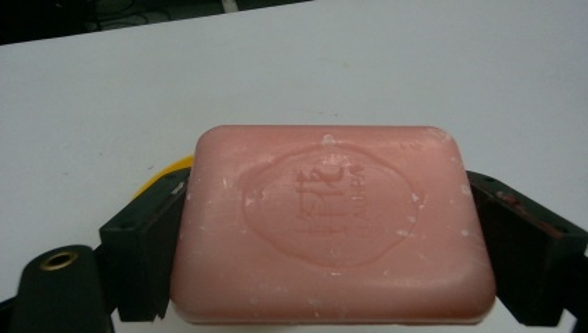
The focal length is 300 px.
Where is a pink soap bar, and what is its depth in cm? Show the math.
Position in the image: (332, 232)
Endpoints: (182, 224), (479, 224)
Span in the image = 479 - 182 = 297 px
Actual span ~ 7.5 cm
Distance from the camera = focal length * actual span / span in the image = 300 * 7.5 / 297 = 7.6 cm
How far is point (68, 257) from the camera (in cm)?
6.1
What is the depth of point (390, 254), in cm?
7.0
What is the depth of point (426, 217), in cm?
7.4
